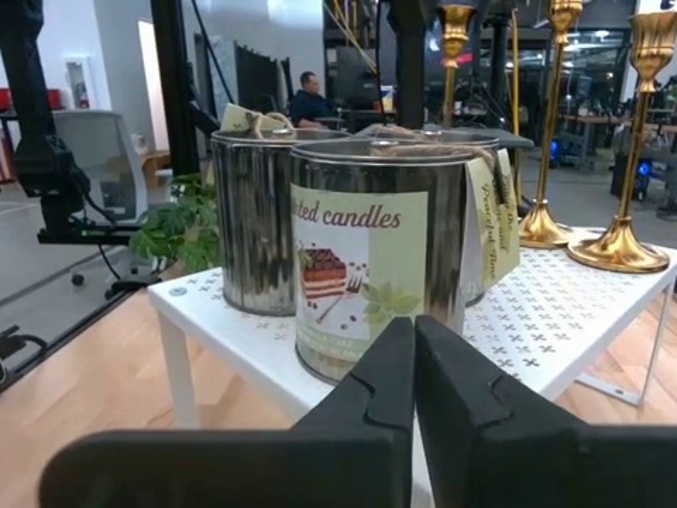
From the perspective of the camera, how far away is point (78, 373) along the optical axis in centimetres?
44.8

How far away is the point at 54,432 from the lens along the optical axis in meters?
0.368

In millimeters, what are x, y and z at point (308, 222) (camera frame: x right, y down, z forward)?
(-11, -12, 168)

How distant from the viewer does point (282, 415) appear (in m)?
0.377

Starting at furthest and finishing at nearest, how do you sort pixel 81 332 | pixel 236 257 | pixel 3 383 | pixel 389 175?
pixel 81 332 > pixel 3 383 > pixel 236 257 > pixel 389 175

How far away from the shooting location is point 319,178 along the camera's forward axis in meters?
0.159

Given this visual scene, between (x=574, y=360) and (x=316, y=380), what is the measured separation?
4.45 inches

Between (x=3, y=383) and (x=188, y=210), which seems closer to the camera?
(x=3, y=383)

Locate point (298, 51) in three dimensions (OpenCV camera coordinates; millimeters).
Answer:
(-462, -2388, 5438)

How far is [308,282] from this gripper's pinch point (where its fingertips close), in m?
0.075

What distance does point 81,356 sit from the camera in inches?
18.74

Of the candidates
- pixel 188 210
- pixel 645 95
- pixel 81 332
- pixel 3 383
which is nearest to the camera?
pixel 645 95

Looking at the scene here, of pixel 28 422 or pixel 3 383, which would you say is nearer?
pixel 28 422

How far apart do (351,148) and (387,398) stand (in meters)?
0.115

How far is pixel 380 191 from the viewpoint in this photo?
151mm

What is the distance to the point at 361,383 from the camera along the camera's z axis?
2.78 inches

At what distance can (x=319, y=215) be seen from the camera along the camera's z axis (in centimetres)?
16.2

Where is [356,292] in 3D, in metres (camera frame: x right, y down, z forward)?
(0.007, 0.014, 0.163)

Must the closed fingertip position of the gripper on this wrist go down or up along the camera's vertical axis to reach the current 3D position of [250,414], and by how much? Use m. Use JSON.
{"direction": "down", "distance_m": 0.112}

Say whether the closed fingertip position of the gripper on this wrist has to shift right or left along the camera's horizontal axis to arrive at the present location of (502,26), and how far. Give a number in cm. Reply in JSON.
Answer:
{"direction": "right", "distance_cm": 44.9}

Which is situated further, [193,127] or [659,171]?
[659,171]

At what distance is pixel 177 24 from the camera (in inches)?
28.37

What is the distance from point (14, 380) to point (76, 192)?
1.463 ft

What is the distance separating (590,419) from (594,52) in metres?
6.120

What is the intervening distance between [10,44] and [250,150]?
0.695 meters

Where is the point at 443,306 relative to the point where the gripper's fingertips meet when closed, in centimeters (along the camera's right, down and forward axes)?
(2.1, 0.1, 6.2)

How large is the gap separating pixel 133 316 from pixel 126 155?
2.048 meters
